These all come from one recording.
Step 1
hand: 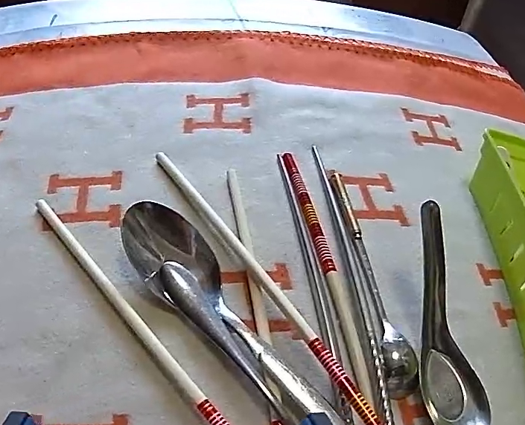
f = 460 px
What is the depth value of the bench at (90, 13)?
Approximately 0.423 metres.
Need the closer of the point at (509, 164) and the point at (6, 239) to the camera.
The point at (6, 239) is closer to the camera.
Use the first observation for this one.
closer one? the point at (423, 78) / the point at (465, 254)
The point at (465, 254), by the look of it.
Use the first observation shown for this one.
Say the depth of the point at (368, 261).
Roughly 0.253 metres.
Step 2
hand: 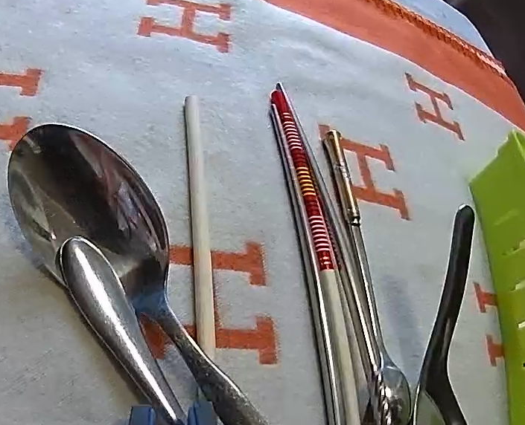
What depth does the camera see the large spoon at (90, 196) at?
Close to 0.129 metres.
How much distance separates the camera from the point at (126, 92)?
0.180 metres from the camera.
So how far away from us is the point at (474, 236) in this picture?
Its depth is about 0.247 metres.
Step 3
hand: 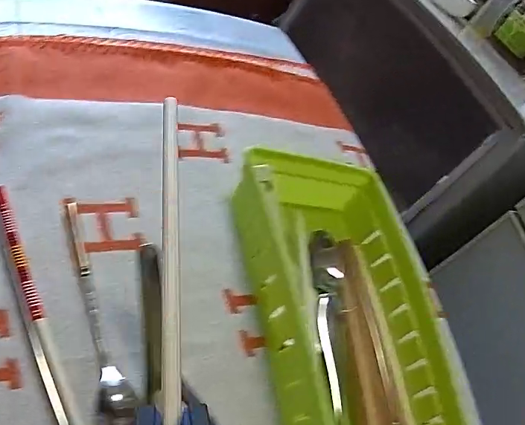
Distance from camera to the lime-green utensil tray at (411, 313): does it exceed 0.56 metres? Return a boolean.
False
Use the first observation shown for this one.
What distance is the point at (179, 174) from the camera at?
Its depth is about 0.268 metres.
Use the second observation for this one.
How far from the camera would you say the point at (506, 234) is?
Depth: 0.235 metres.
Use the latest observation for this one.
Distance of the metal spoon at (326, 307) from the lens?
I'd say 0.294 metres.
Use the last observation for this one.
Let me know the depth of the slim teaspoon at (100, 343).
About 0.220 metres.
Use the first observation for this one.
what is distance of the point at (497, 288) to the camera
The camera is 0.264 metres from the point at (497, 288).
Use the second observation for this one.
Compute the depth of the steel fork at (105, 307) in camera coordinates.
Estimated at 0.123 metres.
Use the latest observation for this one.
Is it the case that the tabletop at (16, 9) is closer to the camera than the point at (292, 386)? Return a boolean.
False
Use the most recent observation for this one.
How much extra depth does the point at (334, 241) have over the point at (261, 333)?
0.055 metres farther.
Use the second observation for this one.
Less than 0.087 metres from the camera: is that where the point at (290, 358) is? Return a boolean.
False
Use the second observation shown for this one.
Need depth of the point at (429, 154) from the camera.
Close to 0.262 metres.
